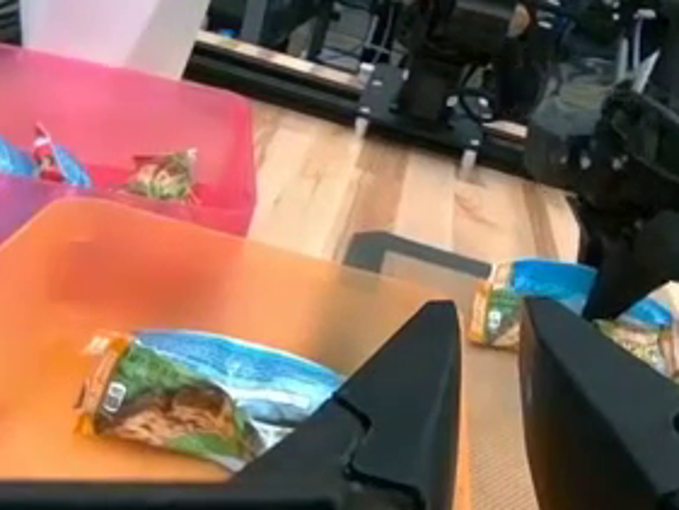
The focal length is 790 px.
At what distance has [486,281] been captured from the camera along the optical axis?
534mm

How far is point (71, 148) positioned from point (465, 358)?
0.993 ft

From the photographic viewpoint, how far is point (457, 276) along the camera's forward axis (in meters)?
0.54

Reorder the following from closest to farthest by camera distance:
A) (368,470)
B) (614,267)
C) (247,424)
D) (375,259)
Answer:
(368,470) → (247,424) → (614,267) → (375,259)

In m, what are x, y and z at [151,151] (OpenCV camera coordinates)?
(-0.128, -0.072, 0.553)

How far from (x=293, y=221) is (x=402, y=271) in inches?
3.40

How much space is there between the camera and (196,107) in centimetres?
54.5

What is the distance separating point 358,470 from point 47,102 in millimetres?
525

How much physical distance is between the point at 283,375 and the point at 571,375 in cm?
27.5

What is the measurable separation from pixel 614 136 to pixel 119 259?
0.863ft

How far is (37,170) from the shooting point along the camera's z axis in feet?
1.56

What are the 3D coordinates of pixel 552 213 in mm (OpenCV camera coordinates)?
(193, -37, 693)

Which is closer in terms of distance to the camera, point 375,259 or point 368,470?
point 368,470

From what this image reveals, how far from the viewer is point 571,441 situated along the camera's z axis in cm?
8.0

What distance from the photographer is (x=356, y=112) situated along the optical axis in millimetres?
763

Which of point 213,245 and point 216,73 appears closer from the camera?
point 213,245

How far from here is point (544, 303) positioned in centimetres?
10.2

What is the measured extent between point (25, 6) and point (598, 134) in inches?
16.75

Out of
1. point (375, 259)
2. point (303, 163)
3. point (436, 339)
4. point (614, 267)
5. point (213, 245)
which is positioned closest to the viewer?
point (436, 339)

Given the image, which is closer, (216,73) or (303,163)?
(303,163)

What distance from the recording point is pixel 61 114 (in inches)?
21.23

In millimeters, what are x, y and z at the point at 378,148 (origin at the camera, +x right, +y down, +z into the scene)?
(37, -100, 728)

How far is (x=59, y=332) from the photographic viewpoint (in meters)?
0.37
